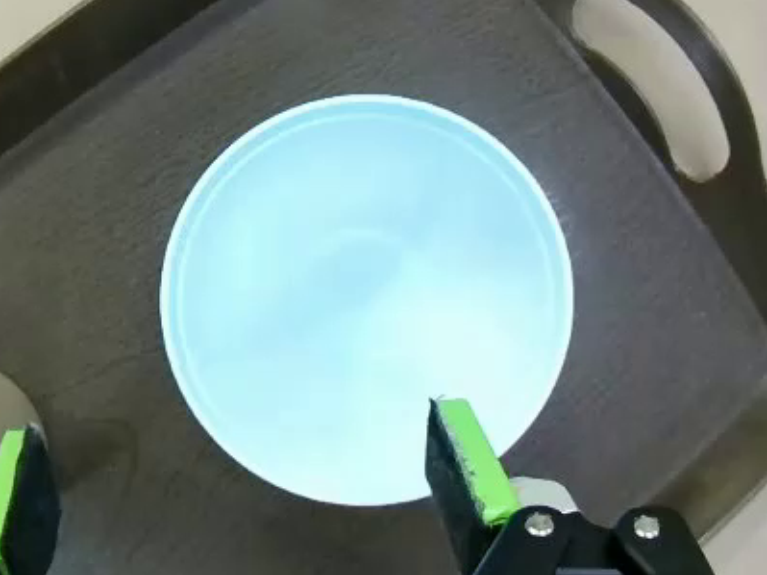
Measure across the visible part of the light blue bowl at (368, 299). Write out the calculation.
Actual size: about 11.7 cm
Edges: (183, 397), (547, 197)
Size in the image = sqrt((547 - 183)^2 + (397 - 197)^2) = 415 px
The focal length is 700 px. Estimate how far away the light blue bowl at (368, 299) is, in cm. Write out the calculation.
Depth = focal length * actual size / size in the image = 700 * 11.7 / 415 = 19.7 cm
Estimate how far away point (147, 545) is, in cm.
23.2
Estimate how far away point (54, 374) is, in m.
0.244
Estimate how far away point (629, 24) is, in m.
0.255
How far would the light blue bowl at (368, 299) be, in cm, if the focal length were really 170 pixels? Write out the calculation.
Depth = focal length * actual size / size in the image = 170 * 11.7 / 415 = 4.8 cm
